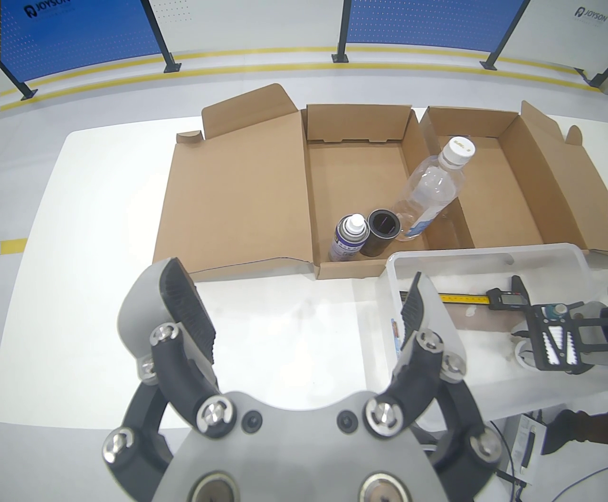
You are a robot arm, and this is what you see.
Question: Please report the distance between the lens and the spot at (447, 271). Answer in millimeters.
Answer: 357 mm

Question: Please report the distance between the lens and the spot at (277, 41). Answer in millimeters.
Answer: 1875 mm

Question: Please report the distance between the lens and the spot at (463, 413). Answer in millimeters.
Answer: 69 mm

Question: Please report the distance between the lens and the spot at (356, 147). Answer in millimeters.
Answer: 470 mm

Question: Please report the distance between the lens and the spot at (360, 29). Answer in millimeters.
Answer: 1792 mm

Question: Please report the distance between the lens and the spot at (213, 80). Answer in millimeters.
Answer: 1847 mm

